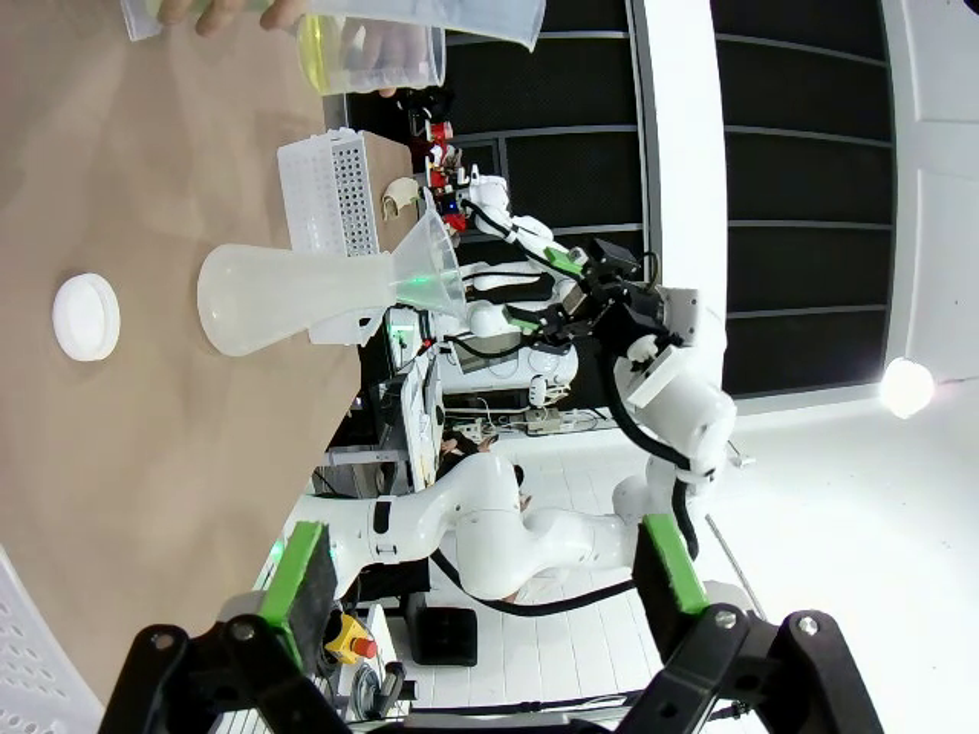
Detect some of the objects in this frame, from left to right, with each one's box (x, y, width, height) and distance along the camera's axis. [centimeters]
- white round lid: [52, 274, 69, 87]; 26.8 cm
- clear plastic funnel: [197, 245, 201, 111]; 43.2 cm
- white plastic basket: [278, 128, 106, 218]; 63.5 cm
- round ceiling lamp: [880, 358, 56, 61]; 266.2 cm

